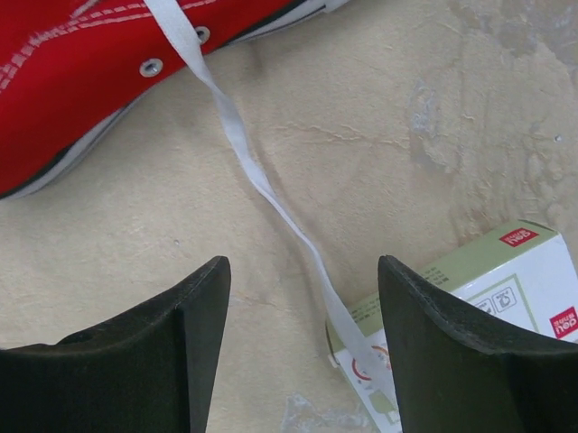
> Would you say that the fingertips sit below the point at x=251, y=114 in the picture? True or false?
true
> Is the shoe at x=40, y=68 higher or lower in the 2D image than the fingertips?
higher
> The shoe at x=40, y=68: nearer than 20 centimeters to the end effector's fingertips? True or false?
true
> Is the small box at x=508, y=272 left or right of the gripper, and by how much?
8.8 centimeters right
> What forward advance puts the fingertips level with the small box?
0.5 centimeters
